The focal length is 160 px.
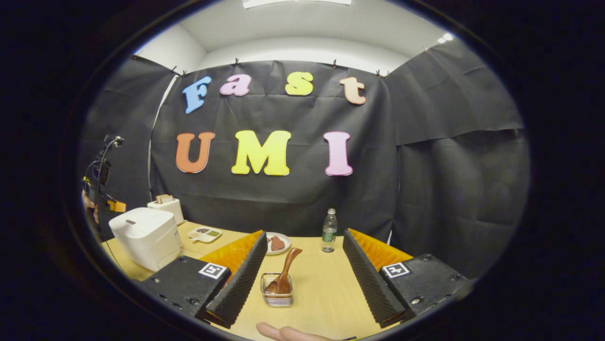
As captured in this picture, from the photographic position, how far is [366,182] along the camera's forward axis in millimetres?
937

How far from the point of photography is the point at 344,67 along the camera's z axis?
0.930m

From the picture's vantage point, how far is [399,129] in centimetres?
87.3

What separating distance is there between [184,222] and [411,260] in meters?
1.092

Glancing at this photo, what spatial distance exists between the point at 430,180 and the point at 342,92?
2.910ft

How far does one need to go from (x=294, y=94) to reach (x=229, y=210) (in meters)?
0.949

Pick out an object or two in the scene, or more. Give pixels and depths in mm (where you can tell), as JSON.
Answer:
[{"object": "wooden spoon", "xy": [285, 273], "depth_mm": 314}, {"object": "chopstick holder", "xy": [279, 300]}]

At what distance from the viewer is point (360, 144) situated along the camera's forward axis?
0.912 metres

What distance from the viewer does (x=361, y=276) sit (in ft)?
0.269

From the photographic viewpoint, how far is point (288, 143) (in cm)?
90.9

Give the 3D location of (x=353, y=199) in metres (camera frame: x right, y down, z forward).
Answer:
(0.323, 0.186, 0.933)

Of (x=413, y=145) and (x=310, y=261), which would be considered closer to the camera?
(x=310, y=261)

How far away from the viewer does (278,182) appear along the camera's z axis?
0.886 meters

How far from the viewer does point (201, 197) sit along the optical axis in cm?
80.4

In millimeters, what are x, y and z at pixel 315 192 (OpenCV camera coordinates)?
(68, 120, 893)

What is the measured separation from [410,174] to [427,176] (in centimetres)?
13.7
